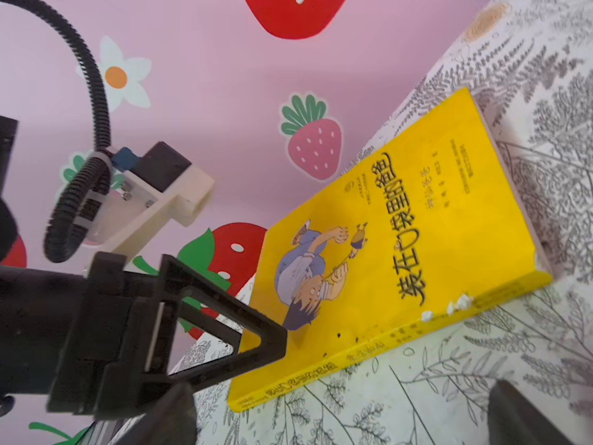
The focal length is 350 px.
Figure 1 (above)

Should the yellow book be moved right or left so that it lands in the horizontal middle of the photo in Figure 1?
left
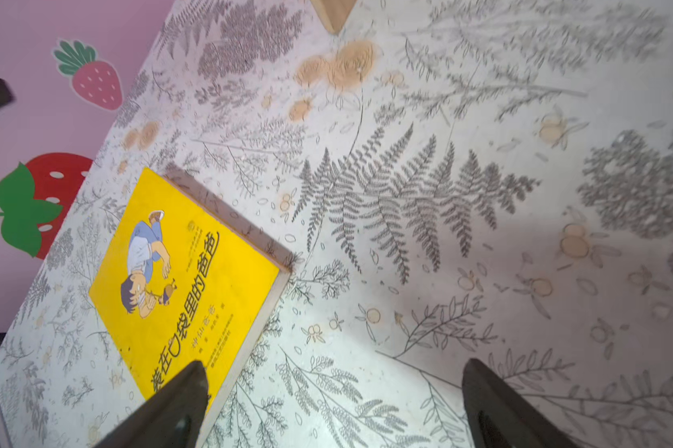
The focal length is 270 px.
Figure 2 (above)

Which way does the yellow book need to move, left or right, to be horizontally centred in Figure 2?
right
